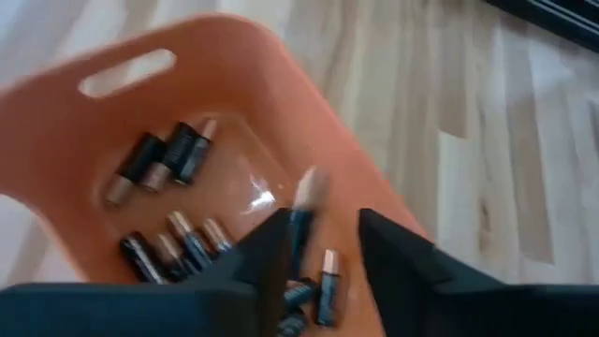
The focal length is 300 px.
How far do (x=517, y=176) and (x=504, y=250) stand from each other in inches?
3.18

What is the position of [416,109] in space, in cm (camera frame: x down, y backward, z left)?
(-5.9, -28.6, -10.8)

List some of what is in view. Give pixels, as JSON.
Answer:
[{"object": "blurred battery", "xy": [303, 208]}]

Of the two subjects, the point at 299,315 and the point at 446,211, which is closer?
the point at 299,315

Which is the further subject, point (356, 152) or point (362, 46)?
point (362, 46)

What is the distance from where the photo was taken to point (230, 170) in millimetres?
217

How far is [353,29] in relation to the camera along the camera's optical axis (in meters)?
0.291

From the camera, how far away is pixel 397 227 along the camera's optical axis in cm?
8.7

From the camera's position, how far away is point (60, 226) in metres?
0.146

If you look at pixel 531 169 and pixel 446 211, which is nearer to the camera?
pixel 446 211

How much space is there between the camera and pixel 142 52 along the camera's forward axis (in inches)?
5.89

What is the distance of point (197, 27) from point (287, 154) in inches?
3.91

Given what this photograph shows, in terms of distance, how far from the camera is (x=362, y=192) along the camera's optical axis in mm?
177

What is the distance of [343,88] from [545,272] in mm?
252

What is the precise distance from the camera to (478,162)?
0.292 m

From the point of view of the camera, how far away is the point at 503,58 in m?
0.348

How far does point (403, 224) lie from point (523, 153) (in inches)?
9.44

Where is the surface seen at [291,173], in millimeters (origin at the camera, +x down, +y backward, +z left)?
(2, -227, 7)
